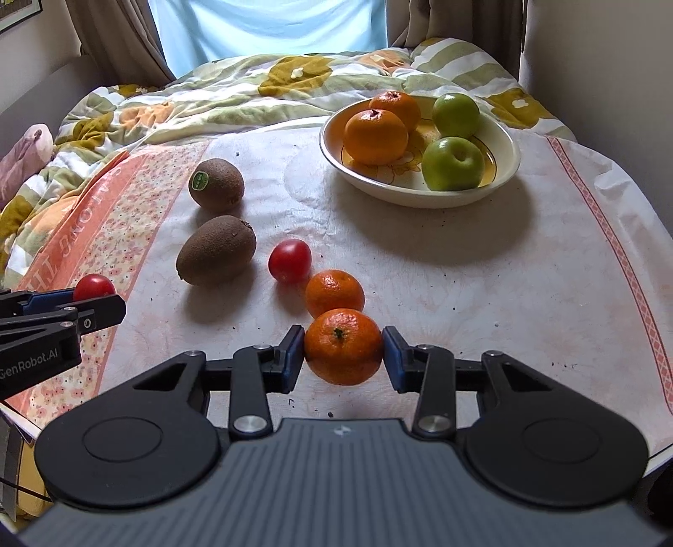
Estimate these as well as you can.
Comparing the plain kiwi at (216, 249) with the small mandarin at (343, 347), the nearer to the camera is the small mandarin.
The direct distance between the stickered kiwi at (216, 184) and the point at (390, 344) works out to 8.7 inches.
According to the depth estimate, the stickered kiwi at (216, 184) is 10.3 inches from the camera.
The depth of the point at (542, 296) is 7.8 inches.
